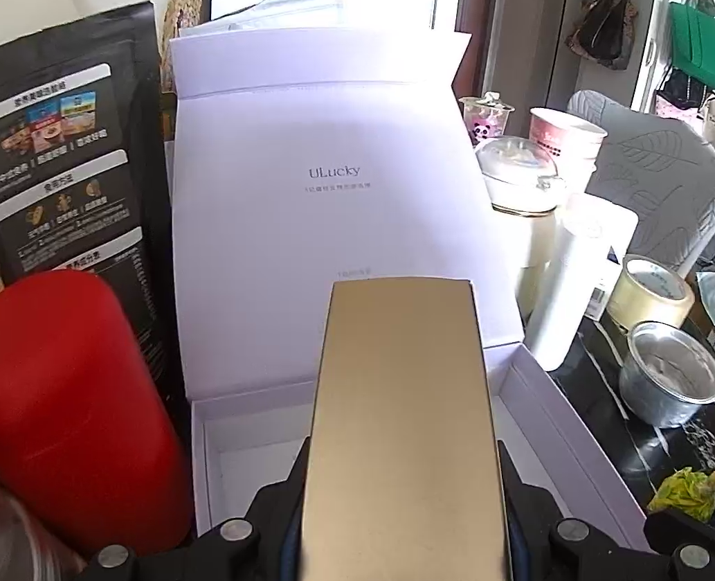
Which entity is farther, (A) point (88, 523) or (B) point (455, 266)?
(B) point (455, 266)

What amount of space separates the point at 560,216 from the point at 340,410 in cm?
26.2

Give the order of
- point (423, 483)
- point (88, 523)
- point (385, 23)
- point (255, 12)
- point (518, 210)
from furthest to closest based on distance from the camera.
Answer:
point (385, 23)
point (255, 12)
point (518, 210)
point (88, 523)
point (423, 483)

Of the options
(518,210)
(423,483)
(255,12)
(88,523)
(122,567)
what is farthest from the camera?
(255,12)

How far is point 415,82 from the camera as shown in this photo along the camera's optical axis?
32.0cm

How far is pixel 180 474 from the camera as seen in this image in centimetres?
20.3

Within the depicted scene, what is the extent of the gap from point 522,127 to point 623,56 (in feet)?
4.38

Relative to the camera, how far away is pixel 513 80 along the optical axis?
9.342 feet

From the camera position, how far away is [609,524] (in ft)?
0.61

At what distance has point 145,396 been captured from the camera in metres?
0.18

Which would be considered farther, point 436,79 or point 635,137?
point 635,137

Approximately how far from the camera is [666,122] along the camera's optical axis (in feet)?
1.82

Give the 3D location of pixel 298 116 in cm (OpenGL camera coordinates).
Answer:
(-4.5, 12.8, -29.2)

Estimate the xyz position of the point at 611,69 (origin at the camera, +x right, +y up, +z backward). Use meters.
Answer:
(1.195, 1.136, -1.613)

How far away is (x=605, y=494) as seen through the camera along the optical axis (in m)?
0.19

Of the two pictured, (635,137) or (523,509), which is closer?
(523,509)

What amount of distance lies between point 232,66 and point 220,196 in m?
0.10

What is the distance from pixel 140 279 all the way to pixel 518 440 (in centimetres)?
27.5

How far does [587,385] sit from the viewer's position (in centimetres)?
31.9

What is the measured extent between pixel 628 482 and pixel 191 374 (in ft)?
1.00

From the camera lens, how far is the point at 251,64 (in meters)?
0.28

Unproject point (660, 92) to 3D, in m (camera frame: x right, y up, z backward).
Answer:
(1.243, 0.898, -1.326)

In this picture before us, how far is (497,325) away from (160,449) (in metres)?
0.22
